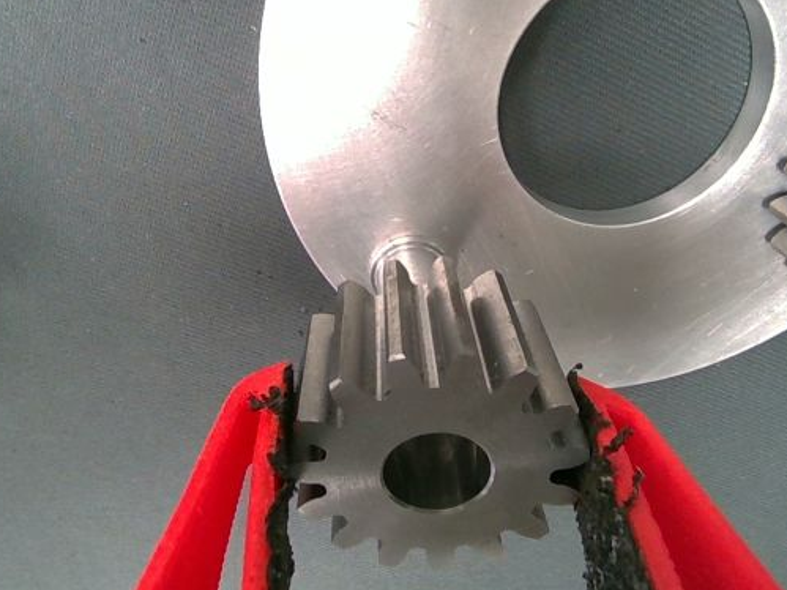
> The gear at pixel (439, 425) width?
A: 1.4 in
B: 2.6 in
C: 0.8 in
A
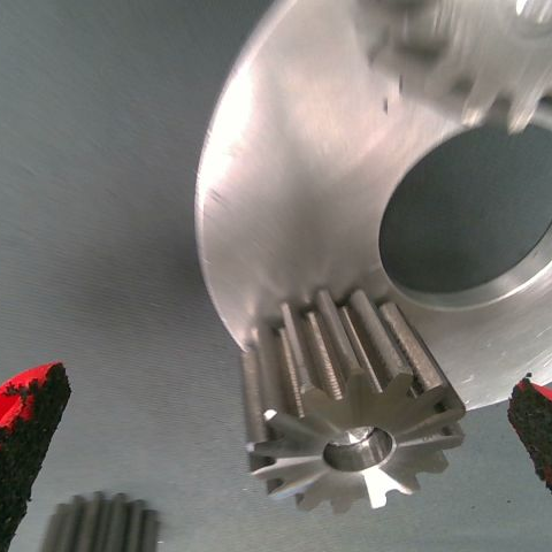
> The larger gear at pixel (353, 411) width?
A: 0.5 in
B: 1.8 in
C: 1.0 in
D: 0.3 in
B
